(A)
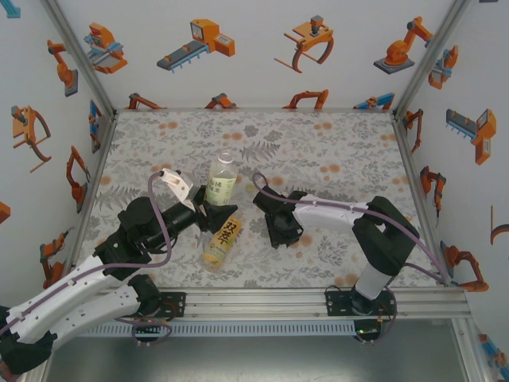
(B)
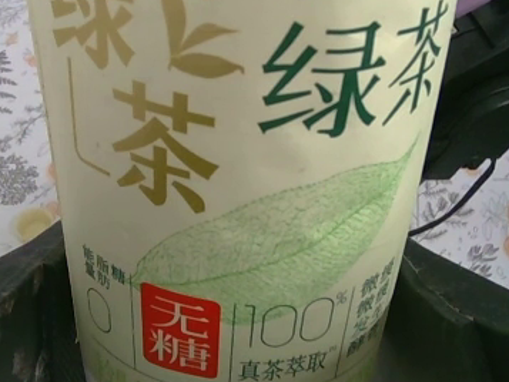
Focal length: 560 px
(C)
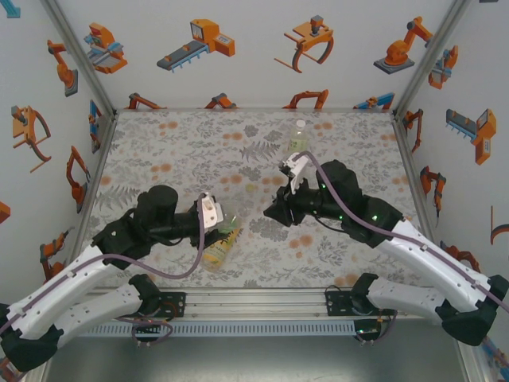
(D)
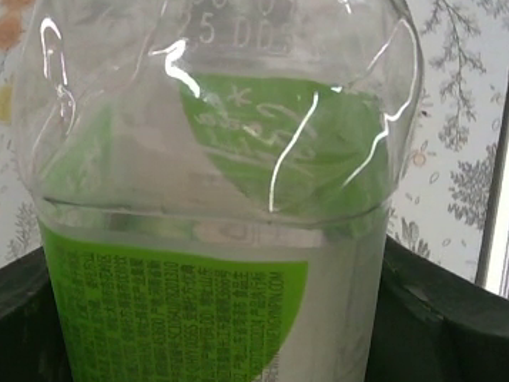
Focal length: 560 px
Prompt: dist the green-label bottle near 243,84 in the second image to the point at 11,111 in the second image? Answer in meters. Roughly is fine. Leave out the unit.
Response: 0.52

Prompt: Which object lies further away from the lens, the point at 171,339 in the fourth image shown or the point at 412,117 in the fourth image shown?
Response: point at 412,117 in the fourth image shown

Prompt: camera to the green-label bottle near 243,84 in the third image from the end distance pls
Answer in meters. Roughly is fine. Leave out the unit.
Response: 0.06

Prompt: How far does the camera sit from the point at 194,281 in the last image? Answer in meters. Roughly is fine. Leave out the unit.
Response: 0.07

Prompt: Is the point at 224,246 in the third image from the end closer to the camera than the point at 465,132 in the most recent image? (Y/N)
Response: Y

